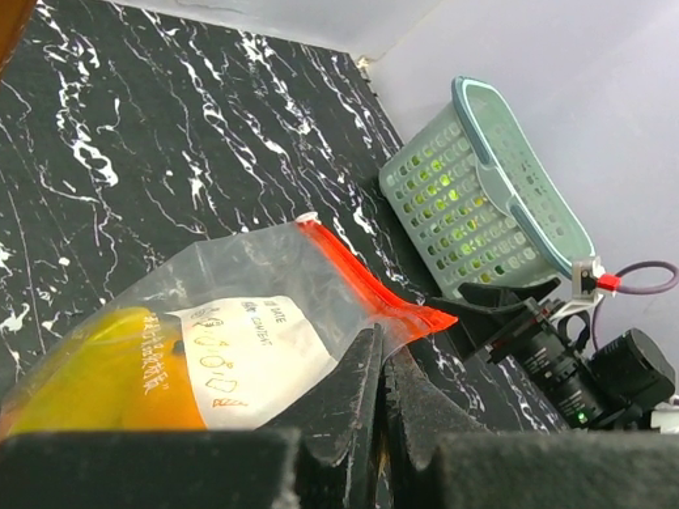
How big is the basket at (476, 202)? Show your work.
Actual span ~ 23.0 cm
Edges: (429, 124), (528, 285)
Span in pixels = sqrt((528 - 429)**2 + (285 - 124)**2) = 189 px
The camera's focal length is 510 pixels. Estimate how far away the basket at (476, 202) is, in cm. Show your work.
Depth = focal length * actual span / span in pixels = 510 * 23.0 / 189 = 62.1 cm
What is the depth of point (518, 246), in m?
0.591
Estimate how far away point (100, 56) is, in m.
0.453
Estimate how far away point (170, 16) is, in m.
0.554
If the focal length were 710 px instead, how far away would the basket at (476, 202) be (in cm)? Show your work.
Depth = focal length * actual span / span in pixels = 710 * 23.0 / 189 = 86.4 cm
